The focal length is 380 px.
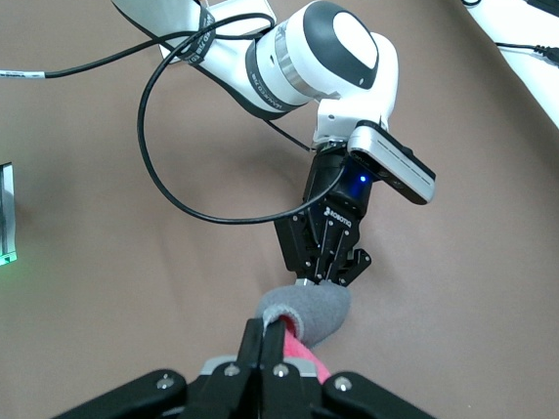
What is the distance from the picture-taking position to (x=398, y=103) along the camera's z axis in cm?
67.9

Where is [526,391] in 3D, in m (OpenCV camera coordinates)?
(0.326, 0.240, 0.486)

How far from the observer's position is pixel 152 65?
77.3 centimetres

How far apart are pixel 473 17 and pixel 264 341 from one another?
84.1cm

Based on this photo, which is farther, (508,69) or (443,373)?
(508,69)

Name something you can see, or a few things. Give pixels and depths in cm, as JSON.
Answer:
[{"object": "towel", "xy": [310, 312], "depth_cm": 22.5}]

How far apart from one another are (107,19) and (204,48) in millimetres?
569

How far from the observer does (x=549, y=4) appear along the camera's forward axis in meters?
0.715

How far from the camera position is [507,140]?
2.062ft

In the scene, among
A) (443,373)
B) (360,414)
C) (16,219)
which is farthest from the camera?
(16,219)

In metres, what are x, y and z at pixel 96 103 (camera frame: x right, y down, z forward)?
(-0.361, -0.210, 0.752)

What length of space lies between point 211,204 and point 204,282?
131 mm

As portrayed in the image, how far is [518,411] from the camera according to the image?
0.478 meters

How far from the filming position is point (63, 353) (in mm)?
571

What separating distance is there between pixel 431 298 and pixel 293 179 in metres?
0.285

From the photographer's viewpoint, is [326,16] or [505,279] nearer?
[326,16]

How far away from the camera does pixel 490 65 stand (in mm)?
691

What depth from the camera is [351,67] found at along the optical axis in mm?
384
